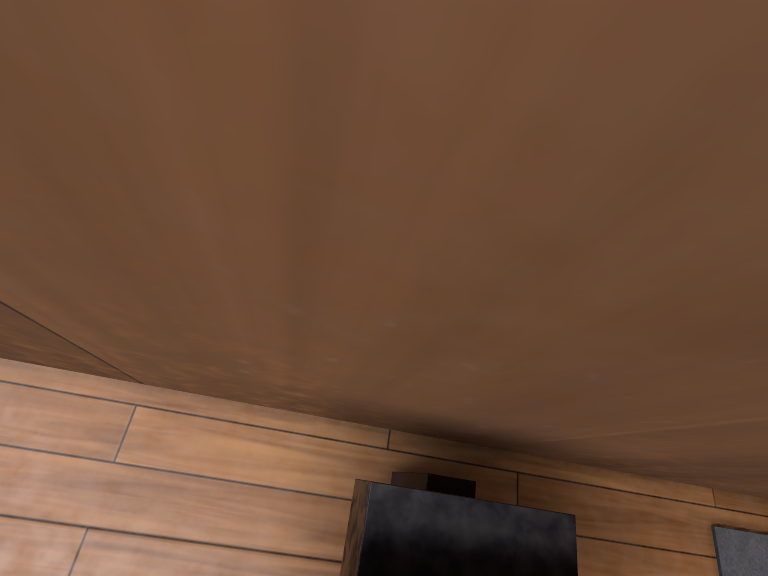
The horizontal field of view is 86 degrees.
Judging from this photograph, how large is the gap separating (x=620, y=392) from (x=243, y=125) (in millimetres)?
470

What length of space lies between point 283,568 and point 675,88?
111.0 centimetres

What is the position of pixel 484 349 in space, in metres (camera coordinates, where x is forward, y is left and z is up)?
(0.398, -0.097, -0.059)

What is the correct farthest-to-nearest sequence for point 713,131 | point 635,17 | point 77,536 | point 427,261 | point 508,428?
point 77,536 > point 508,428 > point 427,261 > point 713,131 > point 635,17

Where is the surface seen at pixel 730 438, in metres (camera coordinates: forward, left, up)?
(0.587, -0.493, -0.214)

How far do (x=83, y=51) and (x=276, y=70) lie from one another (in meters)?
0.075

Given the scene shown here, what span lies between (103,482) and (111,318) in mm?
655

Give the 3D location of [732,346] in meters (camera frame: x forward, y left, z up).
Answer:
(0.308, -0.260, -0.044)

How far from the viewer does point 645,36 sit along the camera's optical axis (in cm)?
12.2

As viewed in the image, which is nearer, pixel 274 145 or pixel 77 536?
pixel 274 145

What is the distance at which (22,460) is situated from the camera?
0.910 m

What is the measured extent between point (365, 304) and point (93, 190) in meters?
0.197

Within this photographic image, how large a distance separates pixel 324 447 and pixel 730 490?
118.5cm

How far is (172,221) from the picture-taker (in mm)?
264

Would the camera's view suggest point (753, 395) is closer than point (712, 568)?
Yes

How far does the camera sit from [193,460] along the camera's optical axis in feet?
3.212

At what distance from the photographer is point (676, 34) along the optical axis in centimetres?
12.0

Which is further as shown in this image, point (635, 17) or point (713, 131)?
point (713, 131)

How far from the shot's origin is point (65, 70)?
0.166 metres

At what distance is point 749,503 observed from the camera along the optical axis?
1240 millimetres

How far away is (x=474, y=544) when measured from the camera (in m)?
0.652

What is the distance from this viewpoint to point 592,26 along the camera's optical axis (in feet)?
0.399

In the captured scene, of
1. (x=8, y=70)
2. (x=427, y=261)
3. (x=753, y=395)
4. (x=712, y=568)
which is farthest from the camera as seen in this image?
(x=712, y=568)
